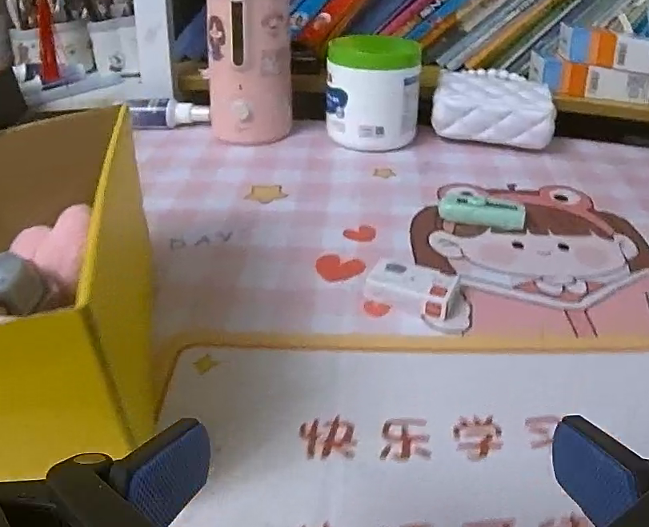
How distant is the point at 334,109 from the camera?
0.571 metres

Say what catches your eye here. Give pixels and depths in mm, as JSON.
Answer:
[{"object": "white quilted pouch", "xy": [493, 113], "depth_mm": 562}, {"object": "pink dispenser", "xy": [248, 61], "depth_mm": 547}, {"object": "mint-green gadget", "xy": [480, 210], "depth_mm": 453}, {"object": "small white-and-red box", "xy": [418, 293], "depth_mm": 363}, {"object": "pink soft toy", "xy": [60, 245], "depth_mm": 344}, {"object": "green-lidded white jar", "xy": [372, 93], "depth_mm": 543}]

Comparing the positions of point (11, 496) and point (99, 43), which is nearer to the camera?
point (11, 496)

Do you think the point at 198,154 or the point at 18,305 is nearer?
the point at 18,305

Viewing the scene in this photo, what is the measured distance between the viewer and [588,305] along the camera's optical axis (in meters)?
0.374

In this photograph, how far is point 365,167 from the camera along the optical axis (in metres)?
0.547

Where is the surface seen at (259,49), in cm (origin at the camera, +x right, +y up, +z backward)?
(-6.4, 20.3, -54.4)

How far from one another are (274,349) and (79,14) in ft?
2.344

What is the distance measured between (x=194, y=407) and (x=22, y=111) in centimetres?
60.3

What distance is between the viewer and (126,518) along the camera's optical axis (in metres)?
0.078

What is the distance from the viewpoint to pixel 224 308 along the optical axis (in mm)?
375

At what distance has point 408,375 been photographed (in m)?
0.323

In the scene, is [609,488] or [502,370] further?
[502,370]

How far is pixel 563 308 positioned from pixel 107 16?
2.448 ft

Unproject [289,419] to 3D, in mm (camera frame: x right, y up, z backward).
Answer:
(-19, -79, -299)

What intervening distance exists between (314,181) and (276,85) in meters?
0.122

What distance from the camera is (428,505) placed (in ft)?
0.825

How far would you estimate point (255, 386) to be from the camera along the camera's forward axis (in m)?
0.318
